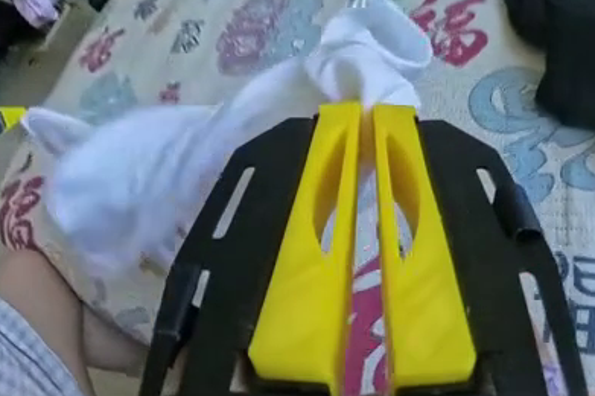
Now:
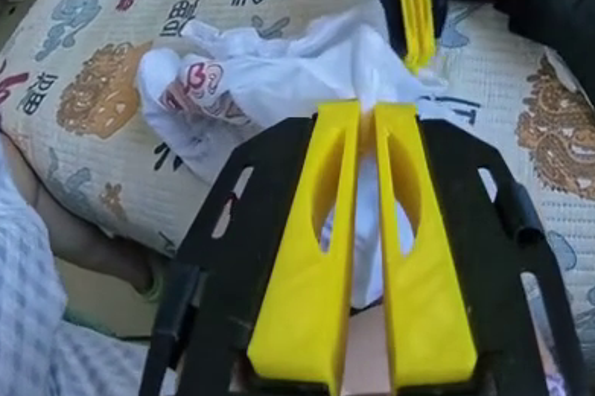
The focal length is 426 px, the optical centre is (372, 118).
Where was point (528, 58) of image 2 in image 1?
out of view
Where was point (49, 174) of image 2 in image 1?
[95, 301]
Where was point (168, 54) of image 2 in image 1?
hidden
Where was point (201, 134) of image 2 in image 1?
hidden
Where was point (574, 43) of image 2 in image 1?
out of view
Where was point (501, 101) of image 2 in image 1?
out of view
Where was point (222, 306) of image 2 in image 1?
on the gripper
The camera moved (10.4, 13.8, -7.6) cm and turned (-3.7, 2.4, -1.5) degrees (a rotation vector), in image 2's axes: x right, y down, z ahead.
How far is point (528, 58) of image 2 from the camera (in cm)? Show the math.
In image 1: out of view, so can't triangulate
Estimated depth ≈ 46.5 cm
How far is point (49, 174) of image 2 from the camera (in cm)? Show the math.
In image 1: (95, 301)
Lens distortion: too large to triangulate
Estimated depth ≈ 61.1 cm
